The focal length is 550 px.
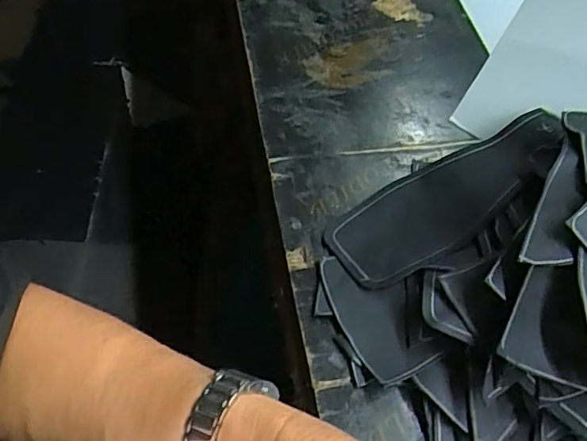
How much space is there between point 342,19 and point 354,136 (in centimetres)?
12.9

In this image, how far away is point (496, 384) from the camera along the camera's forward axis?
301 mm

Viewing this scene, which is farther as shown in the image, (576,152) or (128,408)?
(576,152)

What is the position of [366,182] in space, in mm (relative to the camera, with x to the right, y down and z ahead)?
(55, -29, 416)

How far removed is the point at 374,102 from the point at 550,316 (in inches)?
9.22

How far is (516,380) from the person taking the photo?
11.67 inches

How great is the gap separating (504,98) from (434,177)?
95 mm

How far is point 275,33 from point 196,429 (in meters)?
0.365

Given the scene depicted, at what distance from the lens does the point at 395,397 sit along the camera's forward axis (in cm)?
32.9

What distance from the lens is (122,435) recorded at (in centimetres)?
25.8

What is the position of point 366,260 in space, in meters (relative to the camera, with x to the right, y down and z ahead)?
(0.049, 0.027, 0.370)

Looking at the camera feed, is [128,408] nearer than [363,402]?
Yes

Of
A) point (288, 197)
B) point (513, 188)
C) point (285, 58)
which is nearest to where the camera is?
point (513, 188)

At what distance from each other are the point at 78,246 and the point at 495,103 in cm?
46.9

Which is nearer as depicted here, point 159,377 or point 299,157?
point 159,377

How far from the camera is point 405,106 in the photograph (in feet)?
1.488

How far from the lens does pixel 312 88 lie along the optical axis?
18.22 inches

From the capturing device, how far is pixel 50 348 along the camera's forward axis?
0.904 feet

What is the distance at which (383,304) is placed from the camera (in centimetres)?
35.0

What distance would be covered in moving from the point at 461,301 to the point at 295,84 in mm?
235

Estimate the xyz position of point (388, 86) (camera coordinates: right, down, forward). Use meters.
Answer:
(0.081, -0.115, 0.467)

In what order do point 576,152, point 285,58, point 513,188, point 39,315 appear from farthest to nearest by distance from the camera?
1. point 285,58
2. point 513,188
3. point 576,152
4. point 39,315

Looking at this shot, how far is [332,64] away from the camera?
18.78 inches
